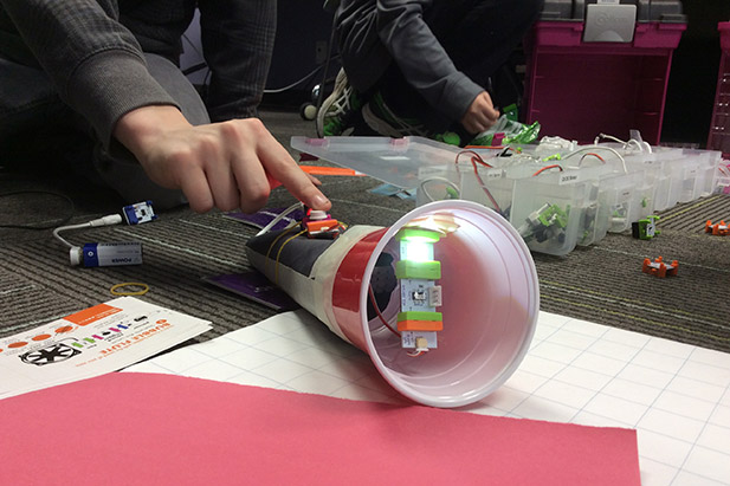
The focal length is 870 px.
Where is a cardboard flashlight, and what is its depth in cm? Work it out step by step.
Pixel: (464, 304)
Endpoints: (246, 250), (533, 325)
Apparent size = sqrt((533 - 246)^2 + (325 - 250)^2) = 297 px
True size ≈ 17.1 cm
Distance = focal length * true size / apparent size = 870 * 17.1 / 297 = 50.1 cm
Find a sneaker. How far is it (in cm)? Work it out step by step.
Pixel: (399, 123)
Endpoints: (362, 109), (458, 144)
Apparent size = sqrt((458 - 362)^2 + (144 - 109)^2) = 102 px
True size ≈ 13.3 cm
Distance = focal length * true size / apparent size = 870 * 13.3 / 102 = 113.4 cm
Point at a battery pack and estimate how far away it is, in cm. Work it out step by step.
Pixel: (107, 254)
Endpoints: (69, 256), (141, 252)
Apparent size = sqrt((141 - 69)^2 + (256 - 252)^2) = 72 px
True size ≈ 5.2 cm
Distance = focal length * true size / apparent size = 870 * 5.2 / 72 = 62.8 cm
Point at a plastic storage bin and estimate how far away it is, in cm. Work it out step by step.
Pixel: (540, 180)
Endpoints: (295, 148), (728, 190)
Apparent size = sqrt((728 - 295)^2 + (190 - 148)^2) = 435 px
True size ≈ 37.0 cm
Distance = focal length * true size / apparent size = 870 * 37.0 / 435 = 74.0 cm
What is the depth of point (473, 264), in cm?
51.2
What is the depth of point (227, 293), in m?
0.59
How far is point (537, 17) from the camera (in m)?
1.06
